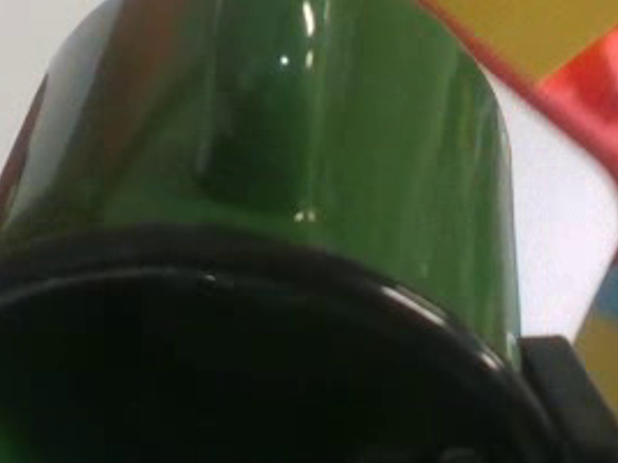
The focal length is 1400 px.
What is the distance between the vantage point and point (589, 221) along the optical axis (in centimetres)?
61.6

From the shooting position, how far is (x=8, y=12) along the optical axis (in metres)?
0.522

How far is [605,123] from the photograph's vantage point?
0.999 m

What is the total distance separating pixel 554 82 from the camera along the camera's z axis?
0.997 metres

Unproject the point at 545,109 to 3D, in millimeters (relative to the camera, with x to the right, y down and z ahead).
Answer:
(168, -87, 1002)

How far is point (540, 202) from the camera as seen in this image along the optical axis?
0.608 metres

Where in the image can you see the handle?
[276,24]

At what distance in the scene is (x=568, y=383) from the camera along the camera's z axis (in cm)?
16.6

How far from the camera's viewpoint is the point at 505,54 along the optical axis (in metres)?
0.977

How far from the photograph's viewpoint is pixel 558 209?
61.1cm
